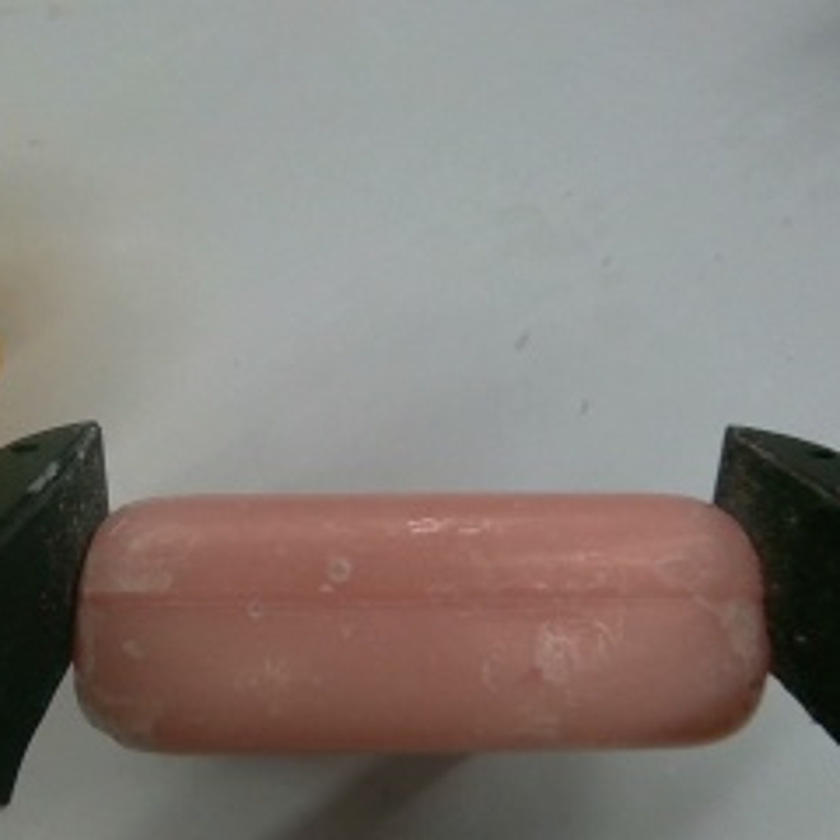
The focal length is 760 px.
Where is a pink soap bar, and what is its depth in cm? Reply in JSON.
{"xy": [302, 621], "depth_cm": 7.7}
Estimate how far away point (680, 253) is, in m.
0.199
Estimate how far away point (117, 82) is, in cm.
24.0
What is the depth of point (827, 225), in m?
0.204
